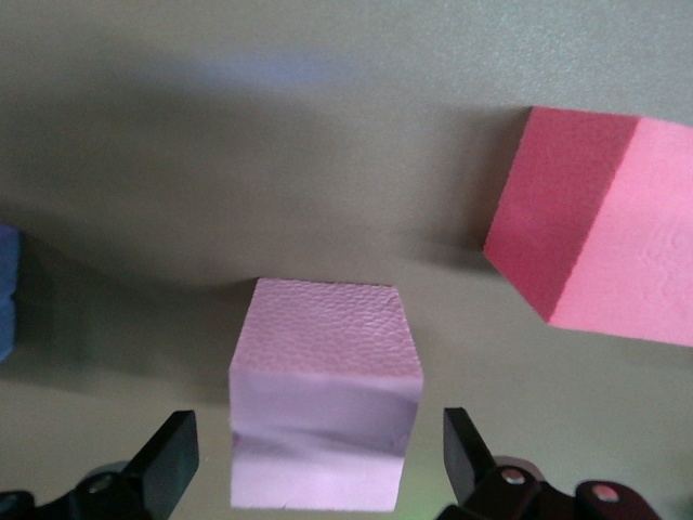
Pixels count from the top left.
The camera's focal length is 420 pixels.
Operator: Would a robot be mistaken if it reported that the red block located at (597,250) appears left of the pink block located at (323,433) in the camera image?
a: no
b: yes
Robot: b
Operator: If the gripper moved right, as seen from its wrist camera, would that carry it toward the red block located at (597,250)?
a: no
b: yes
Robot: b
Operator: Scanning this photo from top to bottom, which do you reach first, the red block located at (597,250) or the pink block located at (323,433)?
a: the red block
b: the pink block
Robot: a
